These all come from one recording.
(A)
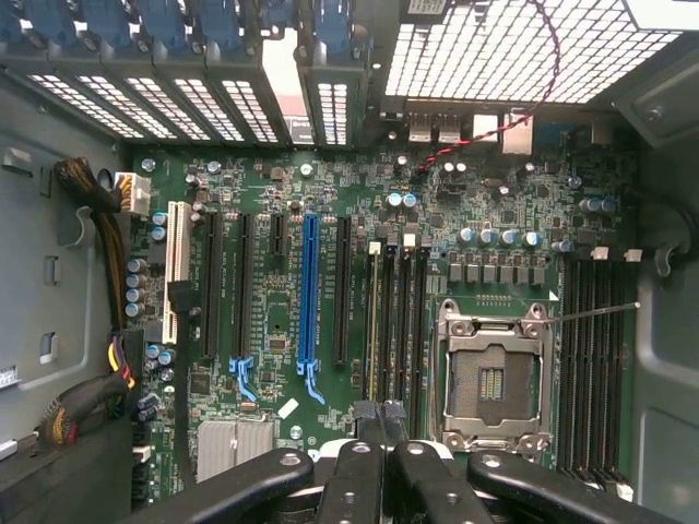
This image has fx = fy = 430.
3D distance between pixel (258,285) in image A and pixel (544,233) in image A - 185 mm
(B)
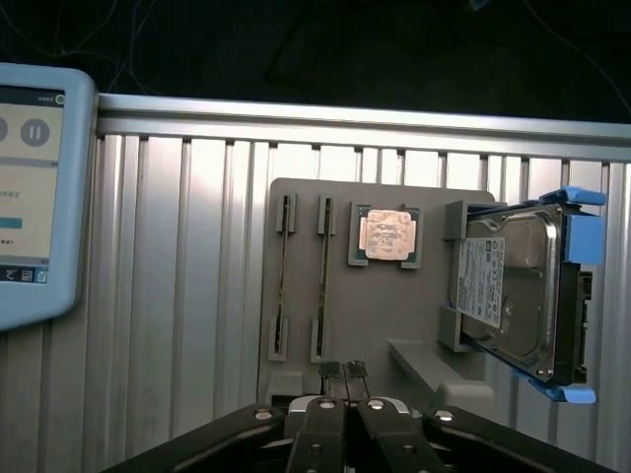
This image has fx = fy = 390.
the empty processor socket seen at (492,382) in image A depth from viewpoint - 269 mm
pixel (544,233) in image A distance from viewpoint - 274 mm
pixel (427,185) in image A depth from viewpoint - 274 mm
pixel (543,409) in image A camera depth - 270 mm
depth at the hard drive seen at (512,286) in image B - 247 mm
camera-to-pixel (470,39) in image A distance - 180 mm
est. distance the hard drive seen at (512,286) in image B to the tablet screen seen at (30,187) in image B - 379 mm
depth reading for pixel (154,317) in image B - 354 mm
